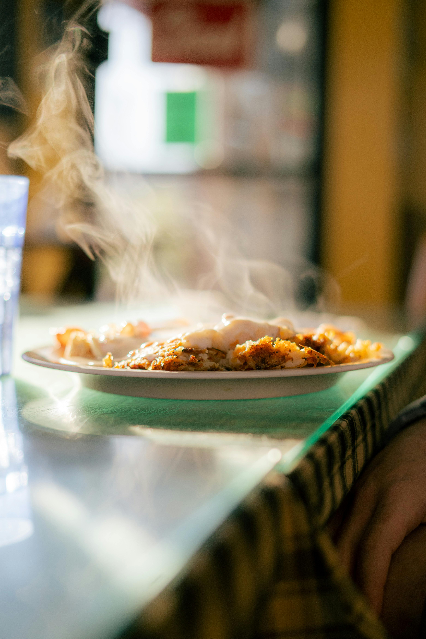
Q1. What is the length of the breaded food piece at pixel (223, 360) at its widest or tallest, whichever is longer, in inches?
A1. 6.6 inches

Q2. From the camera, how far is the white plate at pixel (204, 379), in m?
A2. 0.616 meters

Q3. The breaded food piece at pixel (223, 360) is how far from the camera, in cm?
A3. 65.6 centimeters

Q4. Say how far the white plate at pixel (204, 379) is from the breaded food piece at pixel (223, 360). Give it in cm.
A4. 4.5 centimeters

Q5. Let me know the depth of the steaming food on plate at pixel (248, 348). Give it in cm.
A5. 64.2 centimeters

